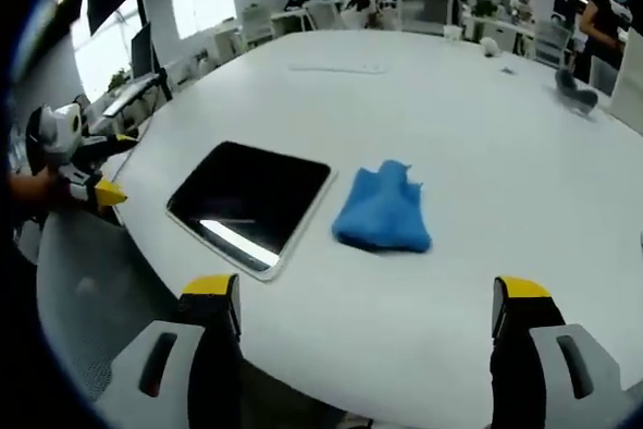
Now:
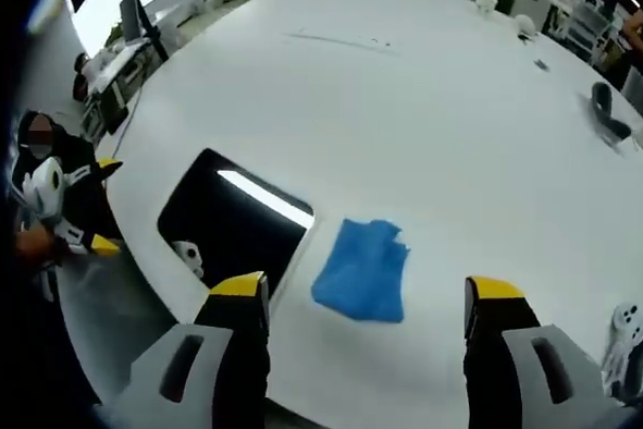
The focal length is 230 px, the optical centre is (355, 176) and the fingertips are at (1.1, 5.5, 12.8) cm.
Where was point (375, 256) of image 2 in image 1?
[392, 189]
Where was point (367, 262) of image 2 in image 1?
[385, 195]
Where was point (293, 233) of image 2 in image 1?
[310, 186]
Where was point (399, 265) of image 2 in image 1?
[416, 199]
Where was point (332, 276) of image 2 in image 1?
[353, 210]
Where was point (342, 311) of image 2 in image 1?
[365, 246]
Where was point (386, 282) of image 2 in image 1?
[407, 212]
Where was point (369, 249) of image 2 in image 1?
[385, 185]
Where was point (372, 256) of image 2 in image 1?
[389, 189]
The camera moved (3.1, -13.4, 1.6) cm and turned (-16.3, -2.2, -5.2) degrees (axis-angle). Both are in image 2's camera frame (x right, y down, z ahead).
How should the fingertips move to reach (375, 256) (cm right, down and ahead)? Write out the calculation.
Same point in image 1: (392, 189)
Lens distortion: small
With the camera's turn undone = (392, 189) rotated by (16.3, 2.2, 5.2) degrees = (404, 126)
Disparity in y = 126 - 256 = -130 px
Pixels from centre = 126 - 176 = -50 px
Depth = (focal length * move down - pixels from centre * move ahead) / disparity = (230 * (-13.4) - (-50) * 1.6) / (-130) = (-3082 - (-80)) / (-130) = -3002 / (-130) = 23.1 cm
Right of the camera: about 2.1 cm
Down from the camera: about 8.4 cm
From the fingertips = (right, down, depth) - fingertips = (2.1, 8.4, 23.1) - (1.1, 5.5, 12.8) = (1.0, 2.9, 10.3) cm
Between the fingers? no
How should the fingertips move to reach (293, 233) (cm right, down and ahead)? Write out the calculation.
Same point in image 1: (310, 186)
Lens distortion: small
With the camera's turn undone = (310, 186) rotated by (16.3, 2.2, 5.2) degrees = (320, 116)
Disparity in y = 116 - 233 = -117 px
Pixels from centre = 116 - 176 = -60 px
Depth = (focal length * move down - pixels from centre * move ahead) / disparity = (230 * (-13.4) - (-60) * 1.6) / (-117) = (-3082 - (-96)) / (-117) = -2986 / (-117) = 25.5 cm
Right of the camera: about -7.2 cm
Down from the camera: about 6.6 cm
From the fingertips = (right, down, depth) - fingertips = (-7.2, 6.6, 25.5) - (1.1, 5.5, 12.8) = (-8.3, 1.1, 12.7) cm
Between the fingers? no
